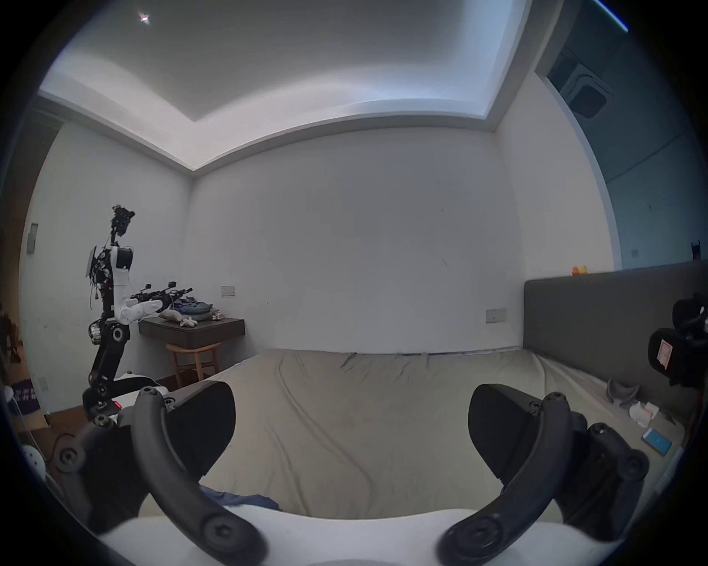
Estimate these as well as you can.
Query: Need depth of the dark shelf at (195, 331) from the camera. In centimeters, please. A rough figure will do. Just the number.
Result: 111
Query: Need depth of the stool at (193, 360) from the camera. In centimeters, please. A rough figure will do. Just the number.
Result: 112
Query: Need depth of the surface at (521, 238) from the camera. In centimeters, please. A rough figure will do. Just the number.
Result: 126
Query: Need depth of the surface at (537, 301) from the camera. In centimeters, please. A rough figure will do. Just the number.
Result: 105
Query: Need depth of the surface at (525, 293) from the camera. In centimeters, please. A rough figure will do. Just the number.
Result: 120
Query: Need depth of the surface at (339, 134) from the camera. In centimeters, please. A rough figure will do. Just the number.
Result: 155
